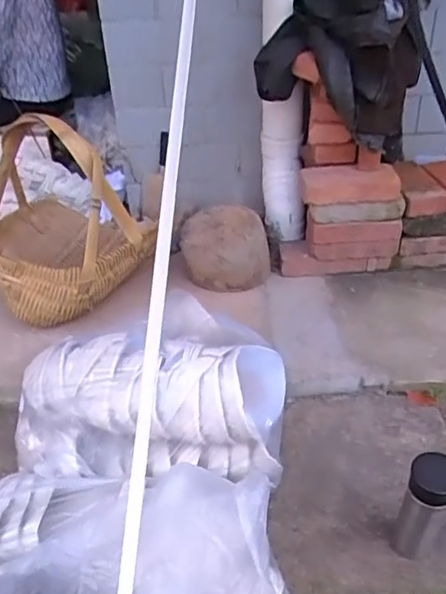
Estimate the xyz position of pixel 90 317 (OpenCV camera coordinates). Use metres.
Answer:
(-0.332, 0.055, 1.422)

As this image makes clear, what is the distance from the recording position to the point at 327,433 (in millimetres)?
1143

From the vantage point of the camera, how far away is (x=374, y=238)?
1.545 meters

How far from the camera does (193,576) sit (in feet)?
2.120

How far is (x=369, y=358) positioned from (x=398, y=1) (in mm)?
795

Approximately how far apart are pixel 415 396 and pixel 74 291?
0.813 m

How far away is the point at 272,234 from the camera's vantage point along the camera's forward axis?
5.568ft

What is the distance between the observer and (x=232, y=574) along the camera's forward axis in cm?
64.3

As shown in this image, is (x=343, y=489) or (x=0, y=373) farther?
(x=0, y=373)

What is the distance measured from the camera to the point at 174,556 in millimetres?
661

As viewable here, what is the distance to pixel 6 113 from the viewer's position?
1890mm

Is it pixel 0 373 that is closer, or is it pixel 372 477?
pixel 372 477

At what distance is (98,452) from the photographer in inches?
35.03

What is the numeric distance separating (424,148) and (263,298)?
688 mm

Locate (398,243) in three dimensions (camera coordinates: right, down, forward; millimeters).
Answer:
(485, -143, 1560)

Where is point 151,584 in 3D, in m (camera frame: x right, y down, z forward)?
(-0.088, 0.354, 0.653)

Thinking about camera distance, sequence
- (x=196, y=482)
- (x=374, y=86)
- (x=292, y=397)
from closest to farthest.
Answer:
(x=196, y=482) → (x=292, y=397) → (x=374, y=86)

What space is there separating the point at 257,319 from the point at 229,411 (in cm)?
70.1

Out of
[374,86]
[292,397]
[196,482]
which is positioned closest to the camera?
[196,482]

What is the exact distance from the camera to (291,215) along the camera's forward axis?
166.2 centimetres

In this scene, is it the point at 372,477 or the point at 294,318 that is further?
the point at 294,318

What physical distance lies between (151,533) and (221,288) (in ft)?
2.950

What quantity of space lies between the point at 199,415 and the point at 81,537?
9.99 inches
